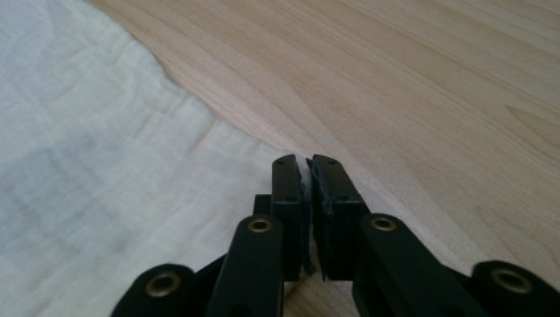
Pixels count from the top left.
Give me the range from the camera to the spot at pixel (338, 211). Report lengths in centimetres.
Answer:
7.2
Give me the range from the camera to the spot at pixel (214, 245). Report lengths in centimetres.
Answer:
8.9
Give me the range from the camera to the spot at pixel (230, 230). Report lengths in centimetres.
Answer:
9.1
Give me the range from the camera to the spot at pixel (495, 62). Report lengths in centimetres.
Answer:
14.6
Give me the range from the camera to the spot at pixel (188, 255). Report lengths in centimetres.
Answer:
8.8
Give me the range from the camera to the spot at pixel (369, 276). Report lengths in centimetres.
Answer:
6.4
